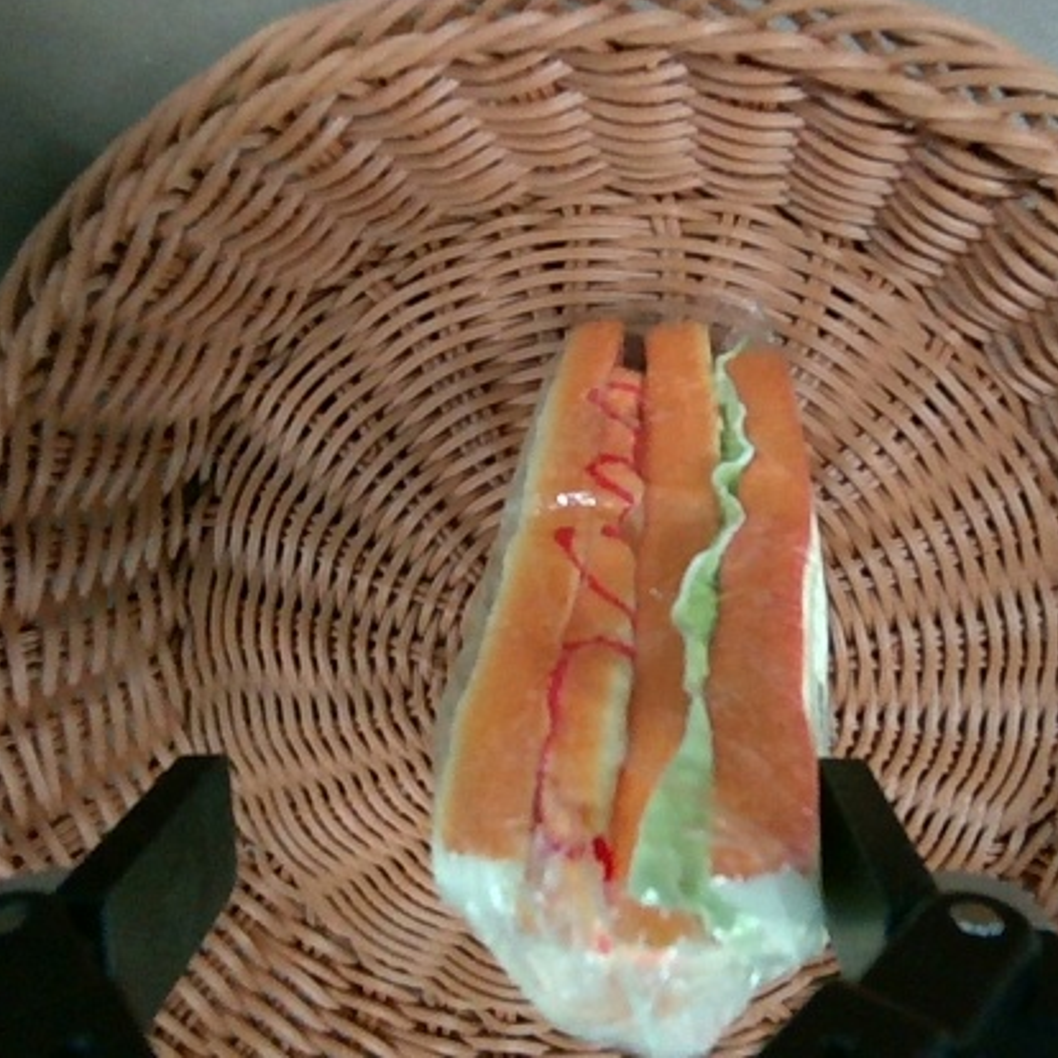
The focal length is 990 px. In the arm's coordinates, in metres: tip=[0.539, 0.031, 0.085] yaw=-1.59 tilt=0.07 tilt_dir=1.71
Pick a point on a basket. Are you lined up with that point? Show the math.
Basket: at (236, 405)
Where the gripper would land: (531, 775)
Offset right in the image ≈ -0.078 m
Offset up in the image ≈ 0.053 m
Image right, in the arm's axes = (cos(yaw), sin(yaw)) = (cos(-1.59), sin(-1.59)) = (-0.019, -1.000)
Image up, in the arm's axes = (-sin(yaw), cos(yaw)) = (1.000, -0.019)
Move = offset right · image right + offset up · image up = -0.078 · (-0.019, -1.000) + 0.053 · (1.000, -0.019) = (0.054, 0.077) m
Goal = tip + move = (0.539, 0.031) + (0.054, 0.077) = (0.593, 0.108) m
Distance to move = √(0.054² + 0.077²) = 0.094 m
Lined up (within 0.02 m)? 0.094 ≥ 0.02, so no
